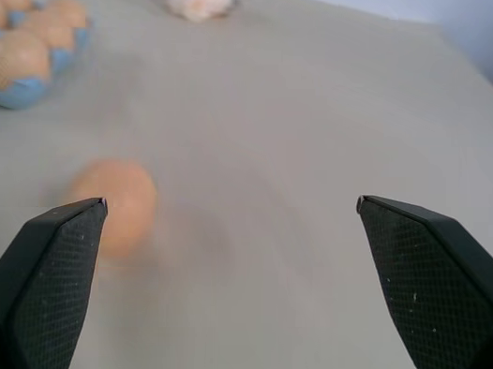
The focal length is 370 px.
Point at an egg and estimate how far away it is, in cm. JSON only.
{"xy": [17, 55], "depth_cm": 24.3}
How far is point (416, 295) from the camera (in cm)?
7.6
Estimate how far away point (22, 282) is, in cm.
6.1
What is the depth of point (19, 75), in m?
0.25
